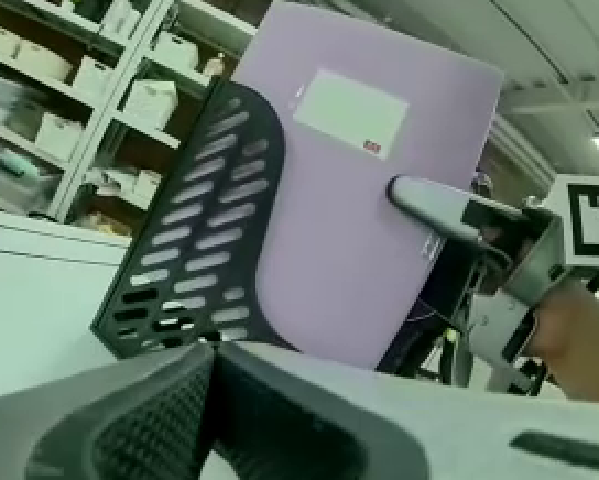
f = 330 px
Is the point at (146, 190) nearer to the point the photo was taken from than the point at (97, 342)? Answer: No.
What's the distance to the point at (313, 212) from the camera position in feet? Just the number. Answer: 1.0
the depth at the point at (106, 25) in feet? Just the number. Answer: 5.3
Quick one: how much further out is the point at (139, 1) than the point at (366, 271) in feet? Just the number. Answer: 5.2
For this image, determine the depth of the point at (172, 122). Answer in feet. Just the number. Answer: 7.9
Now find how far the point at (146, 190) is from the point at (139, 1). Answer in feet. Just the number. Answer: 4.8
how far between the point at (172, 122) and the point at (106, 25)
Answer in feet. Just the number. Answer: 3.1
